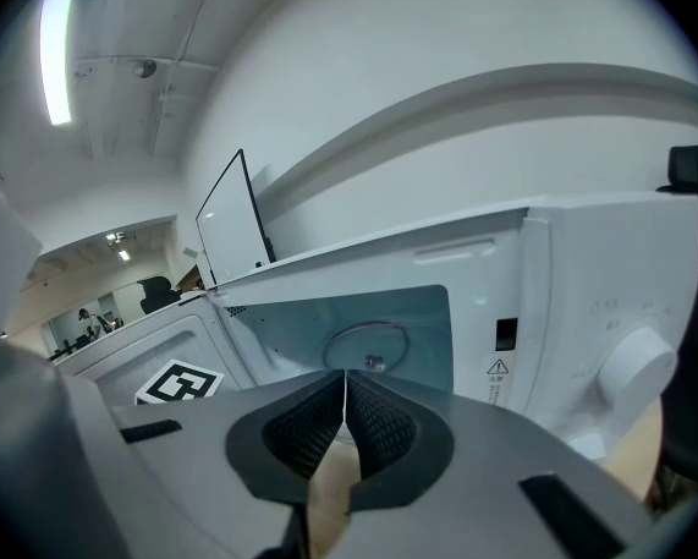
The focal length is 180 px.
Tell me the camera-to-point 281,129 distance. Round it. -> 87 cm.
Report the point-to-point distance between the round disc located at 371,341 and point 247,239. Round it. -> 107 cm.
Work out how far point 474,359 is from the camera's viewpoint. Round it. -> 10 cm.
